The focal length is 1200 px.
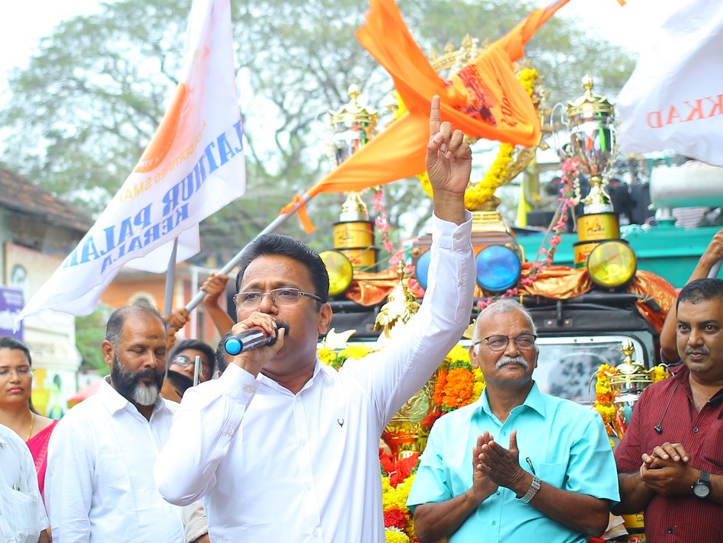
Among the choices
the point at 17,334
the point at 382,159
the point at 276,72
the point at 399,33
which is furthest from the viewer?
the point at 276,72

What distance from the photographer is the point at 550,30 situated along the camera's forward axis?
2829 centimetres

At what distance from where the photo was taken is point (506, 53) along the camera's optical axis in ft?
20.5

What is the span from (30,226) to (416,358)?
21922 millimetres

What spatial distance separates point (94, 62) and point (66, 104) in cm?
127

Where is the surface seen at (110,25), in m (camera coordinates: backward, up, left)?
(-29.12, 6.07, 6.19)

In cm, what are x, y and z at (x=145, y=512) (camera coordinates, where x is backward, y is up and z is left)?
(-495, -99, 89)

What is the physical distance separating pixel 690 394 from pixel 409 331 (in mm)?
1956

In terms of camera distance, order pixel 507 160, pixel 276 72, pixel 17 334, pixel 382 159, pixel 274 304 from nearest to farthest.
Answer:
pixel 274 304 < pixel 382 159 < pixel 507 160 < pixel 17 334 < pixel 276 72

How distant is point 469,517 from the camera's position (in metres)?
4.69

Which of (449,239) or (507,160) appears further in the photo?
(507,160)

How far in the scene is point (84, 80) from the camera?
29147 mm

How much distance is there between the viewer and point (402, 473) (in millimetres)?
5959

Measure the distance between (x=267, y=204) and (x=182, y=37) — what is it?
4590 millimetres

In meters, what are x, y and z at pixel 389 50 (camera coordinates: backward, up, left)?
(-4.95, 0.91, -0.12)

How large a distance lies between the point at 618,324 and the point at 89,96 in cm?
2393

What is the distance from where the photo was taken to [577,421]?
16.0ft

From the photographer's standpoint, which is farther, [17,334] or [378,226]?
[17,334]

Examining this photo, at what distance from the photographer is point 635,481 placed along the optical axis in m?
4.89

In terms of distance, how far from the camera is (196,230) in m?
6.41

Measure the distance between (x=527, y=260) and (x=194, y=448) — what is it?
5517mm

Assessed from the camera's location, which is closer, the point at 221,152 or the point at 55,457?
the point at 55,457

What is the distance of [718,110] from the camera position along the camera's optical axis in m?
4.67
